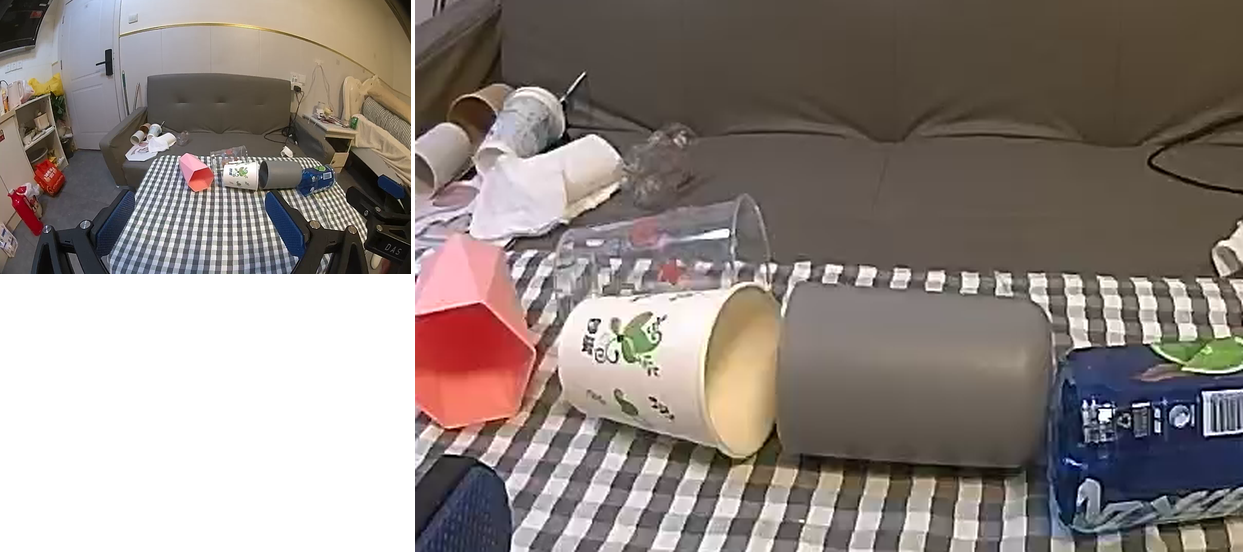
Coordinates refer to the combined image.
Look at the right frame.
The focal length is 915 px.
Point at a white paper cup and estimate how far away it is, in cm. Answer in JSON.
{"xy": [673, 367], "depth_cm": 34.4}
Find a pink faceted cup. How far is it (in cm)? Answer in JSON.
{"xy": [462, 344], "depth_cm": 38.9}
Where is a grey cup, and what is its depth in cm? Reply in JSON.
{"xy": [913, 374], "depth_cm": 33.9}
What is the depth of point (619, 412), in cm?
36.5
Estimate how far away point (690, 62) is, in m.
1.23
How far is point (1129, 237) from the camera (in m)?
0.95
